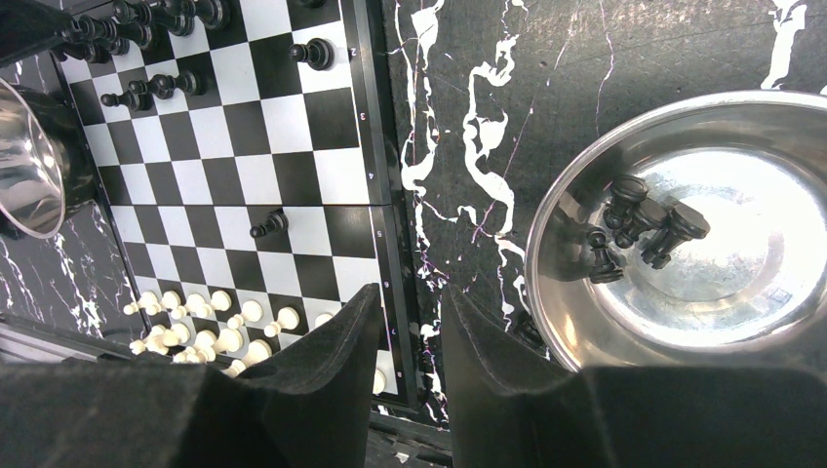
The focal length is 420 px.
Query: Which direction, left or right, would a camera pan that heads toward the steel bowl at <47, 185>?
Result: left
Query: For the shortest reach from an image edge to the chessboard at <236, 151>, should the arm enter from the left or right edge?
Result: left
